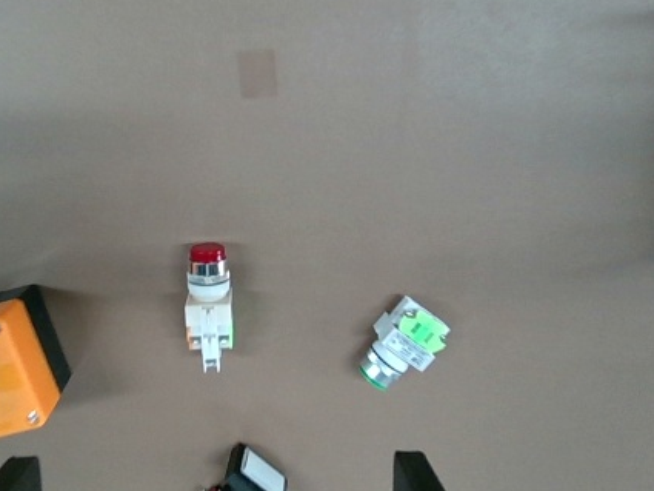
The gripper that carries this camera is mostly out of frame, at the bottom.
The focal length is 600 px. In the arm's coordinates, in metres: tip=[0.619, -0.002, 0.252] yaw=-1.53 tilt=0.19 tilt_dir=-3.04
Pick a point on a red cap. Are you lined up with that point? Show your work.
Red cap: at (203, 251)
Where the gripper would land: (238, 230)
Gap right in the picture ≈ -0.022 m
Gap up in the picture ≈ -0.007 m
Picture right, in the arm's axes = (cos(yaw), sin(yaw)) = (cos(-1.53), sin(-1.53)) = (0.041, -0.999)
Picture up, in the arm's axes = (-sin(yaw), cos(yaw)) = (0.999, 0.041)
Move = gap right · picture right + gap up · picture up = -0.022 · (0.041, -0.999) + (-0.007) · (0.999, 0.041) = (-0.008, 0.022) m
New position = tip + move = (0.619, -0.002) + (-0.008, 0.022) = (0.611, 0.020) m
Distance to move = √((-0.008)² + 0.022²) = 0.023 m
Lined up (within 0.02 m)? 0.023 ≥ 0.02, so no
